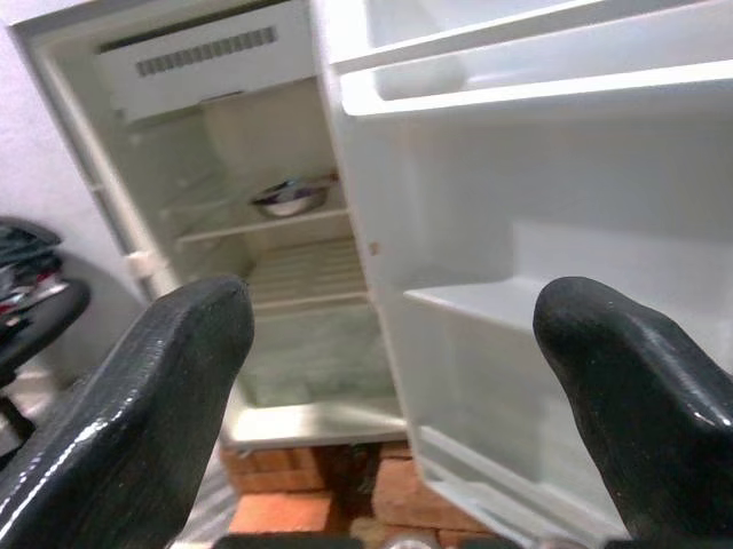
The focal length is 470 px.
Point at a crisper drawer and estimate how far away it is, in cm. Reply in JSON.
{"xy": [255, 50], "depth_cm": 66.6}
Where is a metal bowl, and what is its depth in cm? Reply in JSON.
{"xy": [293, 197], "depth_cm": 79.5}
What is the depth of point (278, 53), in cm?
66.3
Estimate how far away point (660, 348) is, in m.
0.07
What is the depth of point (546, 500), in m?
0.59
